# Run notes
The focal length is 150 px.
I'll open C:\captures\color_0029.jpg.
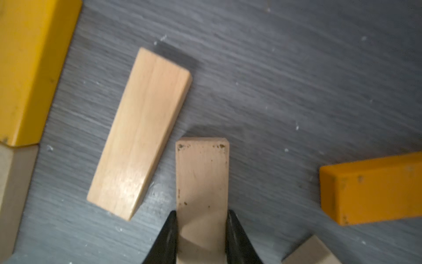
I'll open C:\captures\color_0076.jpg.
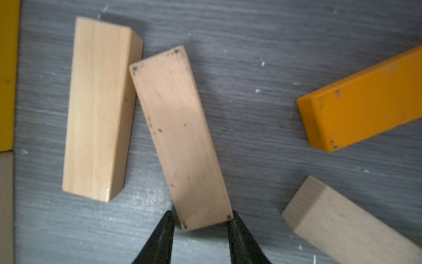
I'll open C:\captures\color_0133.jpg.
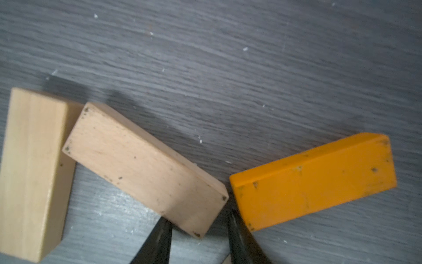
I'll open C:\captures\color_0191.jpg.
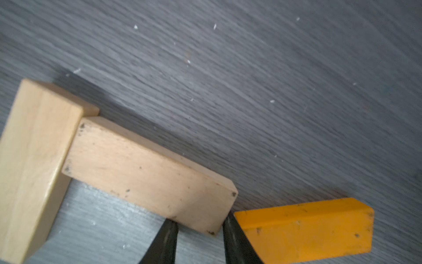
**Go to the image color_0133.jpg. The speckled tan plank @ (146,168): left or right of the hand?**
Left

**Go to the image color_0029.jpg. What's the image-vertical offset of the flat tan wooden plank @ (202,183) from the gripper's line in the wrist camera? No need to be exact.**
Up: 3cm

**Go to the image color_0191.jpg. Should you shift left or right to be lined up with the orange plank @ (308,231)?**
Right

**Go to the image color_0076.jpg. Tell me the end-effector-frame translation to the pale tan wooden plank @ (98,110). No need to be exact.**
Left: 6cm, up: 6cm, forward: 1cm

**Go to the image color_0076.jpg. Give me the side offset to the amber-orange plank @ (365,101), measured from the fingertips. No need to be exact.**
Right: 7cm

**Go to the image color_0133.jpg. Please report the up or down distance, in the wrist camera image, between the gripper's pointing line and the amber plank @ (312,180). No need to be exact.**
Up: 3cm

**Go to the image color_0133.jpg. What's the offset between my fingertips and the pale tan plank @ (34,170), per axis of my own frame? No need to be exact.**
Left: 9cm, up: 4cm, back: 0cm

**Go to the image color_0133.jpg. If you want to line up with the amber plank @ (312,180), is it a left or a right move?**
Right

